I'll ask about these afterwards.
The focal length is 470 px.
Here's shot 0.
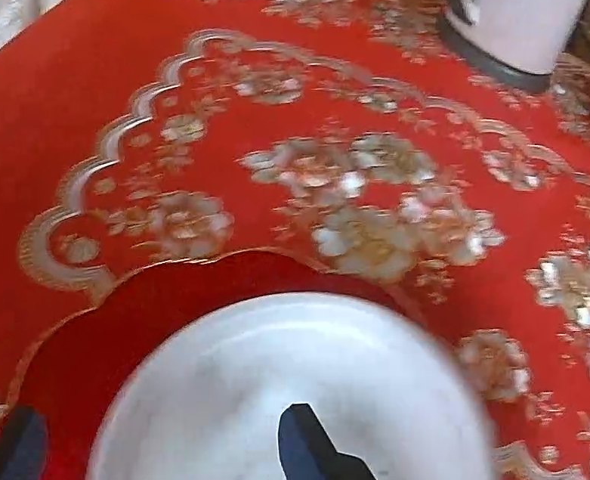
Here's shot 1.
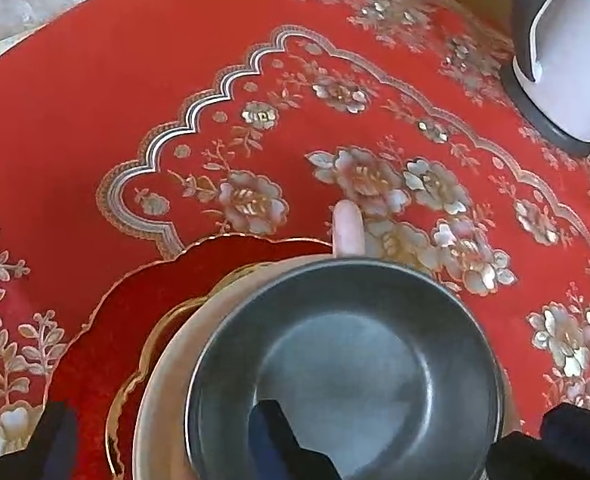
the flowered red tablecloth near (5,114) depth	29.0cm
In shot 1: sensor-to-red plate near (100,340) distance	18.4cm
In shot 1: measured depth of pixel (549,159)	43.3cm
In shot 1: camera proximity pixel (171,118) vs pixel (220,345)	Pixel (220,345)
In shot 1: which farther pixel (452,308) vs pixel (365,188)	Pixel (365,188)
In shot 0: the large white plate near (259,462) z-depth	17.1cm
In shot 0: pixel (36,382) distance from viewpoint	15.3cm
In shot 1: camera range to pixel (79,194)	27.1cm
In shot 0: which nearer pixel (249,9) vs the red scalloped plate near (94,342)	The red scalloped plate near (94,342)
